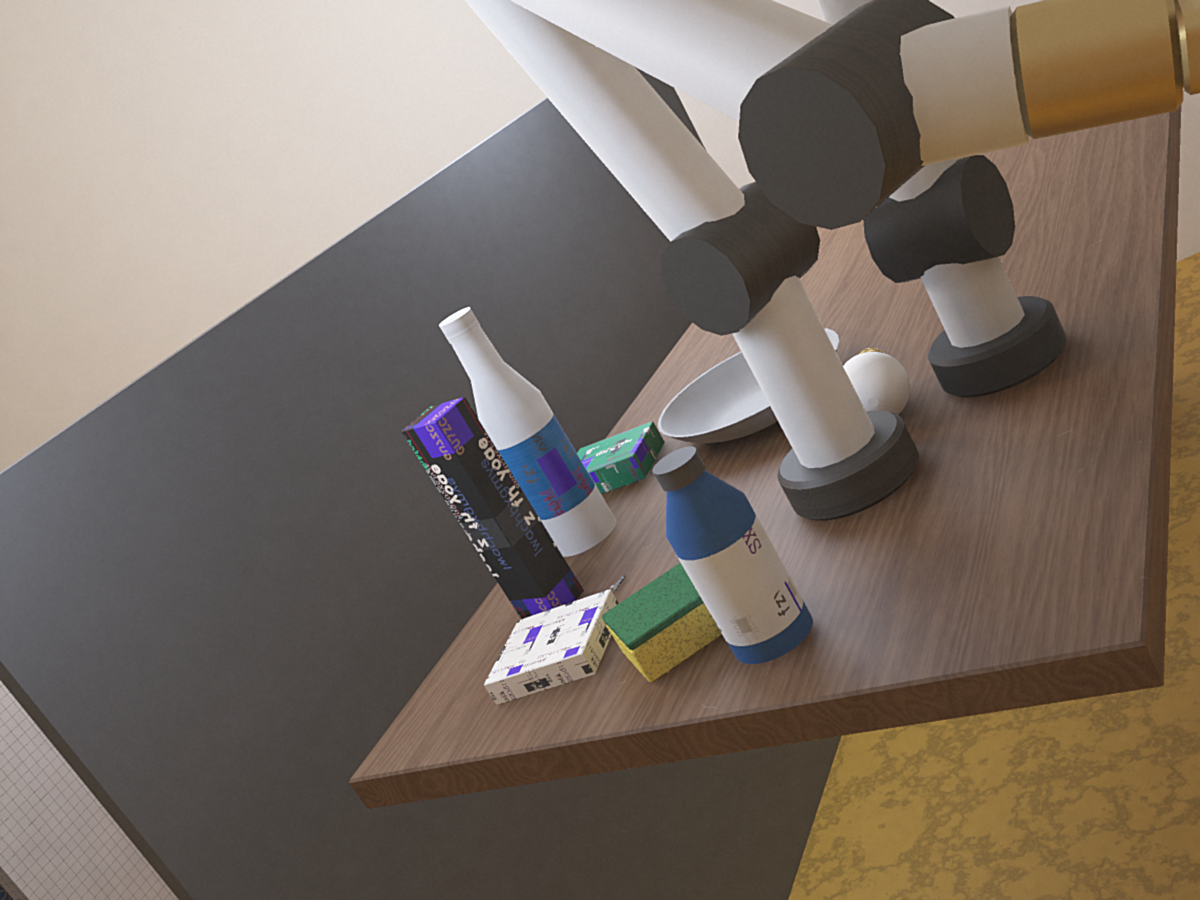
What's the distance to the bulb seen at (879, 381) from the camera position? Answer in millimeters. Tell me briefly.
972 millimeters or so.
Which one's nearer, the surface at (318, 607) or the bottle seen at (531, 442)? Tell me briefly.
The bottle seen at (531, 442) is closer to the camera.
Give me the range from the camera to the box seen at (492, 508). Answer in millimeters. Tell me briefly.
The box seen at (492, 508) sits about 964 millimeters away.
the depth at the surface at (291, 849)? Answer in millimeters. Tell me briefly.
1195 millimeters.
Taking depth into account, what's the distance between the box seen at (492, 508) and the bottle seen at (531, 442)? Answer in millimeters. Tell me briefly.
About 111 millimeters.
Taking the surface at (791, 77) as the closer one, how much farther is the surface at (245, 104)? Answer in millimeters. Tell me briefly.
2794 millimeters, approximately.
Quick one: how much further out is the surface at (808, 715) than the surface at (1021, 103)? Answer in millimeters. Tell me briefly.
Looks like 201 millimeters.
